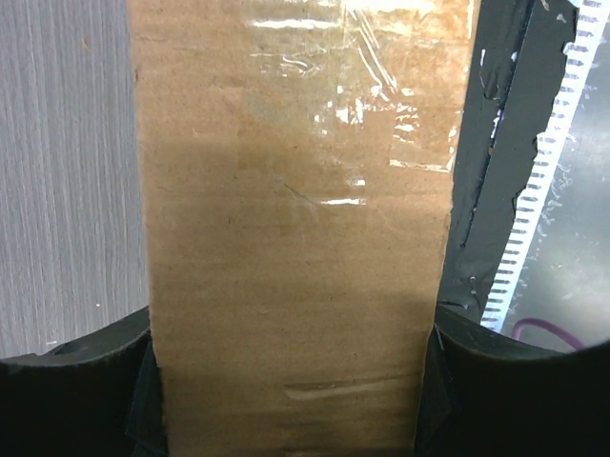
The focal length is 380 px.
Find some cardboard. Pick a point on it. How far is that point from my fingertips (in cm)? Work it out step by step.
Where the fingertips would meet: at (297, 276), depth ≈ 14.9 cm
Cardboard: at (299, 121), depth ≈ 7.1 cm
Ahead = object depth − fingertip depth = 7.1 − 14.9 = -7.8 cm
Right of the fingertips ≈ 0.2 cm
Down from the fingertips ≈ -3.9 cm
Total distance = √(ahead² + right² + down²) = √((-7.8)² + 0.2² + (-3.9)²) = 8.7 cm
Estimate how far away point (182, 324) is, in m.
0.079
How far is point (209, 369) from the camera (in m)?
0.082
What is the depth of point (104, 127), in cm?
31.4
